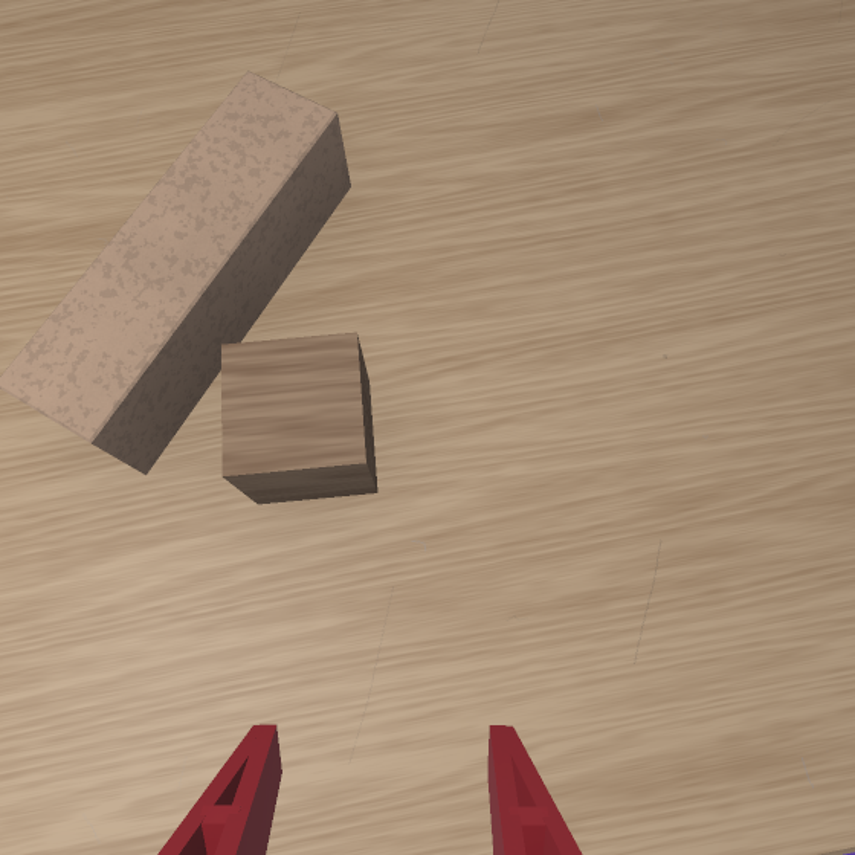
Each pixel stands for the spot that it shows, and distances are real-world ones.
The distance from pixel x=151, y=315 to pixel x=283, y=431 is 6 cm.
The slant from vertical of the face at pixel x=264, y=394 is 90 deg.
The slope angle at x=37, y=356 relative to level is 0 deg.
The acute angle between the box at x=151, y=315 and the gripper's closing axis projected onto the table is 60 deg.
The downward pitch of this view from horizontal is 73 deg.
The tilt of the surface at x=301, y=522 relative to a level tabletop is 0 deg.
